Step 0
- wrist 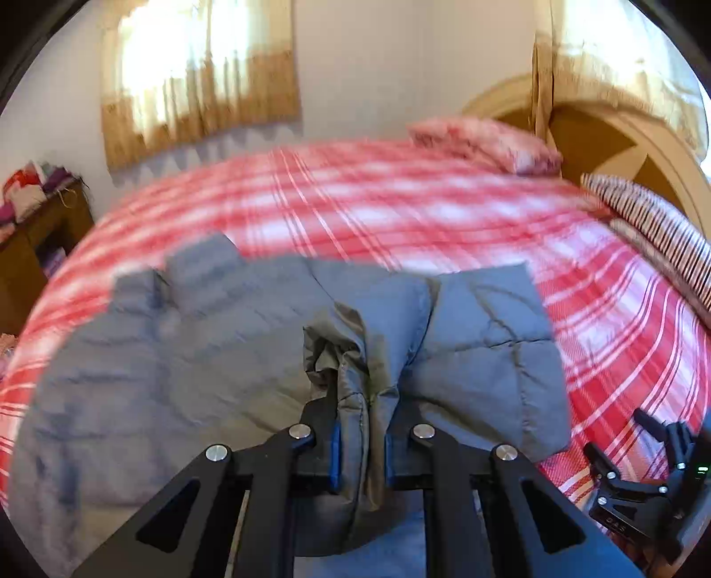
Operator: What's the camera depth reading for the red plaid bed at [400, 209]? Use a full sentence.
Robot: As far as I can tell, the red plaid bed at [400, 209] is 488 millimeters from the camera.
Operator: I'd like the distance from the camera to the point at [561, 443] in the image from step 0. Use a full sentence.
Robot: The camera sees the point at [561, 443] in the image from step 0 at a depth of 125 millimeters.
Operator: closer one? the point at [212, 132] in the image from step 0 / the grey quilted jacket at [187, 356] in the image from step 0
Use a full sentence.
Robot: From the camera's viewpoint, the closer of the point at [212, 132] in the image from step 0 and the grey quilted jacket at [187, 356] in the image from step 0 is the grey quilted jacket at [187, 356] in the image from step 0.
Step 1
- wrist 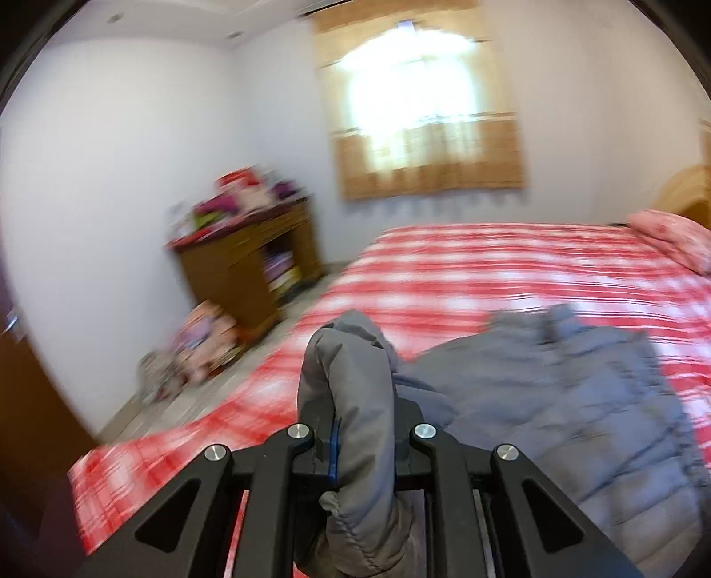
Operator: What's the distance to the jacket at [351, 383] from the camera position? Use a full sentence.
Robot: The distance between the lens and the jacket at [351, 383] is 89 millimeters.
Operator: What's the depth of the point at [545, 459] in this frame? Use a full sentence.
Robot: The scene depth at the point at [545, 459] is 230 millimeters.
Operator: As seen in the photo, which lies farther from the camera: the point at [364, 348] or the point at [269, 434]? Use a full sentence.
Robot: Of the point at [364, 348] and the point at [269, 434], the one farther from the camera is the point at [269, 434].
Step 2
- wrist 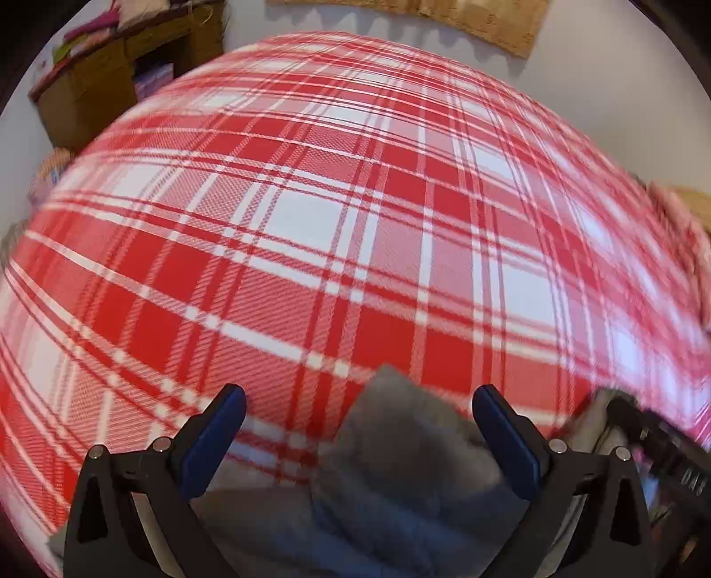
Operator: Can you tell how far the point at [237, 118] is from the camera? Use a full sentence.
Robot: From the lens, the point at [237, 118] is about 216 millimeters away.
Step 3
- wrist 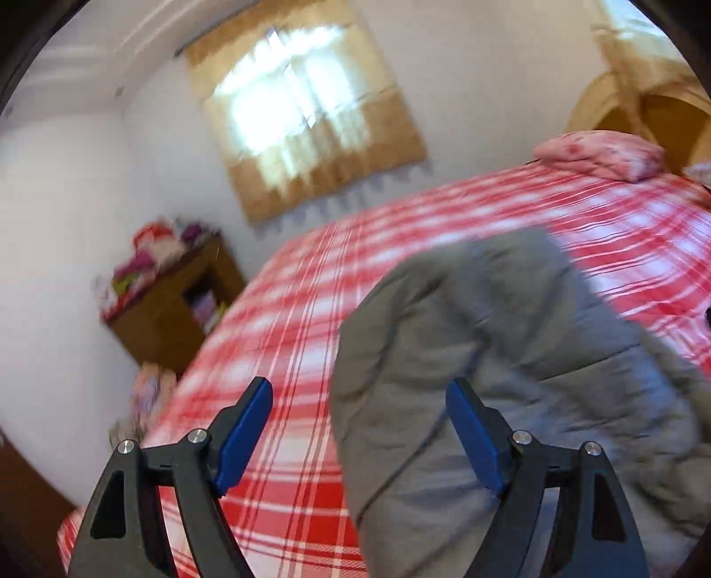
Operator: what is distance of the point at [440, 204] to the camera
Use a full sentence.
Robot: From the lens, the point at [440, 204] is about 904 millimeters away.
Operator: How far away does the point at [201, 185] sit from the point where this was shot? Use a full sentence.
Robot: The point at [201, 185] sits 1914 millimeters from the camera.
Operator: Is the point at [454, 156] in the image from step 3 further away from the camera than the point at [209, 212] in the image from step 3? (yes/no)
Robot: No.
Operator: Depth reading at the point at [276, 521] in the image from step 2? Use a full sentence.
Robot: From where the picture was taken, the point at [276, 521] in the image from step 2 is about 95 millimeters away.
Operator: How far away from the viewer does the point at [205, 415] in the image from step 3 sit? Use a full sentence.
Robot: The scene depth at the point at [205, 415] in the image from step 3 is 394 millimeters.
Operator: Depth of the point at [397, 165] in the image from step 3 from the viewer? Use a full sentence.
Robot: The point at [397, 165] in the image from step 3 lies at roughly 1785 millimeters from the camera.
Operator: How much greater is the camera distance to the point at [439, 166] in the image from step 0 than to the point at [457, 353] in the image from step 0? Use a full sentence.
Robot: The depth gap between the point at [457, 353] in the image from step 0 and the farther point at [439, 166] in the image from step 0 is 592 millimeters.
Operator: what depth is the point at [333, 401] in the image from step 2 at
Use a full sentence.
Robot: As far as I can tell, the point at [333, 401] in the image from step 2 is 128 millimeters from the camera.
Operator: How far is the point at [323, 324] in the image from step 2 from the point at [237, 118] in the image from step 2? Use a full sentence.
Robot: Taking depth into account, the point at [323, 324] in the image from step 2 and the point at [237, 118] in the image from step 2 are 242 millimeters apart.
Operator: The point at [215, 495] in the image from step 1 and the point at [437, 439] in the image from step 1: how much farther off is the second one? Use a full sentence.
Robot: The distance from the camera to the point at [437, 439] in the image from step 1 minus the distance to the point at [215, 495] in the image from step 1 comes out to 22 millimeters.
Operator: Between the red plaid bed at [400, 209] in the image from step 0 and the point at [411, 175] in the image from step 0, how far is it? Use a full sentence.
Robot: From the point at [411, 175] in the image from step 0 to the red plaid bed at [400, 209] in the image from step 0 it is 243 millimeters.
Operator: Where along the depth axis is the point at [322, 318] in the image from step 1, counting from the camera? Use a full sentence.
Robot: From the lens, the point at [322, 318] in the image from step 1 is about 687 millimeters away.
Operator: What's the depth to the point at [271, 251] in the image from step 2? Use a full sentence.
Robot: The camera is separated from the point at [271, 251] in the image from step 2 by 155 millimeters.
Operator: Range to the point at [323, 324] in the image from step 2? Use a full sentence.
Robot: The range from the camera to the point at [323, 324] in the image from step 2 is 143 millimeters.
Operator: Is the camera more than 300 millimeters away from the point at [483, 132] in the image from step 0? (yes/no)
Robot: Yes.
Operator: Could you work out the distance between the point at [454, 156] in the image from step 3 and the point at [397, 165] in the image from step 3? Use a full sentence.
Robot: In the real scene, the point at [454, 156] in the image from step 3 and the point at [397, 165] in the image from step 3 are separated by 453 millimeters, point to point.
